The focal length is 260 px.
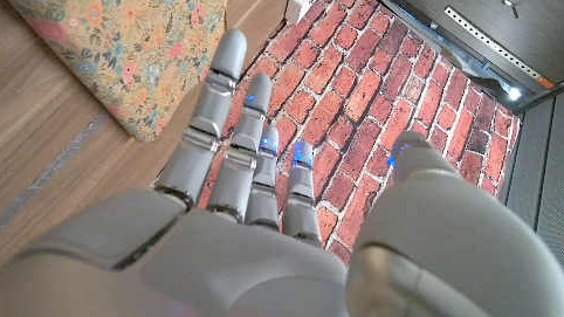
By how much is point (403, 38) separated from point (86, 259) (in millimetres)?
1063

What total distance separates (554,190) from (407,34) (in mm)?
1308

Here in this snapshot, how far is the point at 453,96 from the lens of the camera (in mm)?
891

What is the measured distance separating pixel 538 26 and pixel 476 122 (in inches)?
48.87

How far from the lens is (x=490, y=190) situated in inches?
30.73

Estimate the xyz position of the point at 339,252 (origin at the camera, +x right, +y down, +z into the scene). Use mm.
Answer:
(143, 212, 627)

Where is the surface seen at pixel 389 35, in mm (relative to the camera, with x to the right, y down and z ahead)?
(373, -394, 900)

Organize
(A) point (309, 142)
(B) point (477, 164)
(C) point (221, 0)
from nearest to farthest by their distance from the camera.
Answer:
(C) point (221, 0) < (A) point (309, 142) < (B) point (477, 164)

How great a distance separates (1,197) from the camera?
0.28m

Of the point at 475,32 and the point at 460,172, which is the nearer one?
the point at 460,172

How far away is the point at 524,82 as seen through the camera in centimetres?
178.3

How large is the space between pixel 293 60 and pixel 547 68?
1.93m

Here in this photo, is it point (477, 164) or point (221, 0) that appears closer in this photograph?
point (221, 0)

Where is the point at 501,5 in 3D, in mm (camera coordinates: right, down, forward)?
(1340, -863, 1560)

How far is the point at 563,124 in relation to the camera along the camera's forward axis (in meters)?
1.57

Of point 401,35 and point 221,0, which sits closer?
point 221,0

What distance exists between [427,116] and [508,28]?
1.41 meters

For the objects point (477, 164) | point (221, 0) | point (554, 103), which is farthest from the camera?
point (554, 103)

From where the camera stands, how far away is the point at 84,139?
0.34m

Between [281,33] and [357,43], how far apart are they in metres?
0.26

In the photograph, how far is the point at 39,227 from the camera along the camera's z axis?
0.35 meters

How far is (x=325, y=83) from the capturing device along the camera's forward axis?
777 millimetres

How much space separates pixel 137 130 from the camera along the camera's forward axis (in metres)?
0.39
